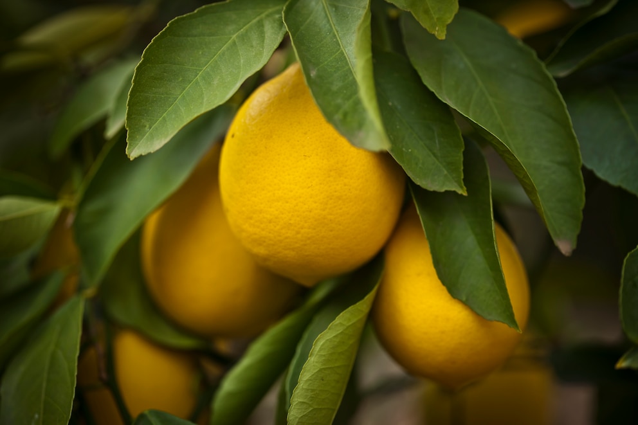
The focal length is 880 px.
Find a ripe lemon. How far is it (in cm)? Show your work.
Position in the image: (304, 185)
Edges: (246, 100), (358, 266)
Size in the image = sqrt((358 - 246)^2 + (266 - 100)^2) = 200 px
Actual size ≈ 7.0 cm
Distance = focal length * actual size / size in the image = 880 * 7.0 / 200 = 30.8 cm
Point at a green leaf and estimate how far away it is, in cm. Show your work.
Position in the image: (507, 111)
Edges: (407, 17), (581, 221)
Size in the image = sqrt((581 - 407)^2 + (221 - 17)^2) = 268 px
Actual size ≈ 9.8 cm
Distance = focal length * actual size / size in the image = 880 * 9.8 / 268 = 32.2 cm
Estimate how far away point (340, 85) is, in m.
0.28
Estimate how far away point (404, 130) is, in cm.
30.2
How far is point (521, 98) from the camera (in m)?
0.33
